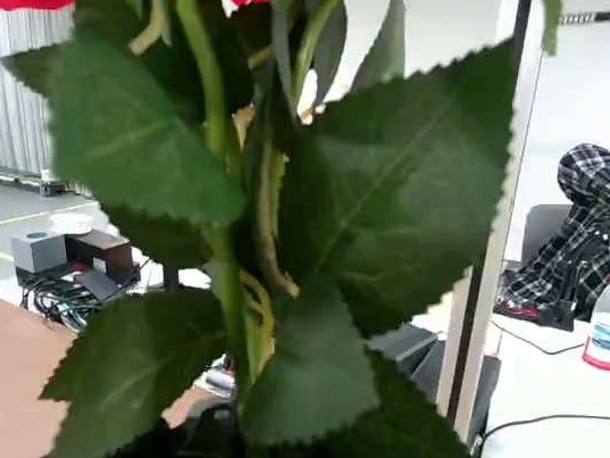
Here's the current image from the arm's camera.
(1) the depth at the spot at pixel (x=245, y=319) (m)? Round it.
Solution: 0.09 metres
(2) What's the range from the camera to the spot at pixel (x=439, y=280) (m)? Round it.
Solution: 0.07 metres
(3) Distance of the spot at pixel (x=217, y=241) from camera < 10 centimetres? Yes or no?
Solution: yes
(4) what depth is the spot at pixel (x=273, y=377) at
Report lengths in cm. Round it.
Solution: 8 centimetres
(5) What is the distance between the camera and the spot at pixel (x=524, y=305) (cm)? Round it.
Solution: 111 centimetres
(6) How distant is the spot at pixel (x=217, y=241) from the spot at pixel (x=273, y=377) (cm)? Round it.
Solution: 3 centimetres
